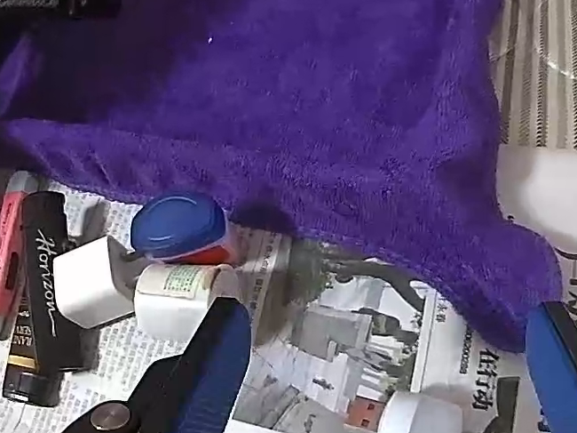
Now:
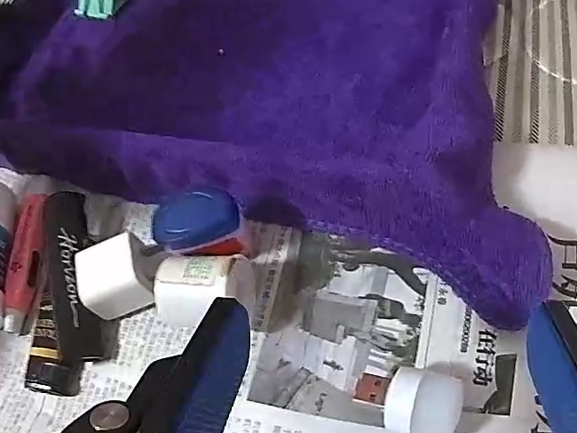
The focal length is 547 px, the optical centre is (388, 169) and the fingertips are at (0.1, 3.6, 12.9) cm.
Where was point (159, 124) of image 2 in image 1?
[145, 121]
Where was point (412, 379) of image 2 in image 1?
[407, 404]
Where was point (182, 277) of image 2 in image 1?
[163, 289]
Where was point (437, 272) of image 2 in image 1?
[435, 286]
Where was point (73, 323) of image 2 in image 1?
[50, 331]
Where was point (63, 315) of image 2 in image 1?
[40, 322]
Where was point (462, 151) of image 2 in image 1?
[467, 157]
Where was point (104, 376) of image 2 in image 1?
[84, 387]
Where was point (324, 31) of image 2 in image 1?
[320, 22]
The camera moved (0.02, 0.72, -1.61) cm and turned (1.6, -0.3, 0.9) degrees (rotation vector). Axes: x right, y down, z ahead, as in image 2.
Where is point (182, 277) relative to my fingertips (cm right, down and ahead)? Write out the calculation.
In image 1: (163, 289)
Lens distortion: significant, but it mostly cancels in the depth
Without the rotation = (163, 289) rotated by (-1.6, 0.3, -0.9) degrees = (167, 308)
Shift in y = 308 - 277 = 31 px
Pixels from centre = 308 - 169 = 139 px
Depth = (focal length × move down - pixels from centre × move ahead) / shift = (547 × 0.72 - 139 × (-1.61)) / 31 = (393.84 - (-223.79)) / 31 = 617.63 / 31 = 19.9 cm
Right of the camera ≈ -8.0 cm
Down from the camera ≈ 4.2 cm
From the fingertips = (right, down, depth) - fingertips = (-8.0, 4.2, 19.9) - (0.1, 3.6, 12.9) = (-8.1, 0.6, 7.0) cm
Between the fingers? no
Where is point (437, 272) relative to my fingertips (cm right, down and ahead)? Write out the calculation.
In image 1: (435, 286)
Lens distortion: small
Without the rotation = (435, 286) rotated by (-1.6, 0.3, -0.9) degrees = (440, 301)
Shift in y = 301 - 272 = 29 px
Pixels from centre = 301 - 169 = 132 px
Depth = (focal length × move down - pixels from centre × move ahead) / shift = (547 × 0.72 - 132 × (-1.61)) / 29 = (393.84 - (-212.52)) / 29 = 606.36 / 29 = 20.9 cm
Right of the camera = (x - centre x) × depth / focal length = (437 - 388) × 20.9 / 547 = 1.9 cm
Down from the camera = (y - centre y) × depth / focal length = (272 - 169) × 20.9 / 547 = 3.9 cm
From the fingertips = (right, down, depth) - fingertips = (1.9, 3.9, 20.9) - (0.1, 3.6, 12.9) = (1.8, 0.3, 8.0) cm
Between the fingers? no
